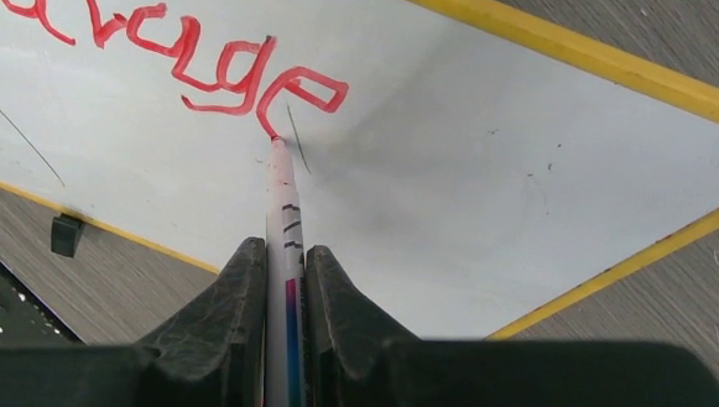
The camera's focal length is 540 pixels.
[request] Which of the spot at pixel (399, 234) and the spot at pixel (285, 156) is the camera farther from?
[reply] It's the spot at pixel (399, 234).
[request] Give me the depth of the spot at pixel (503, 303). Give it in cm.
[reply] Somewhere near 22.9 centimetres.
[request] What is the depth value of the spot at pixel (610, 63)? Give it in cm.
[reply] 12.9 centimetres.
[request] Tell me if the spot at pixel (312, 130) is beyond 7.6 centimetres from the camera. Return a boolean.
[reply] true
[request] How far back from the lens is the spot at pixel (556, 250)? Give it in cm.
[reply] Estimated at 19.1 centimetres.
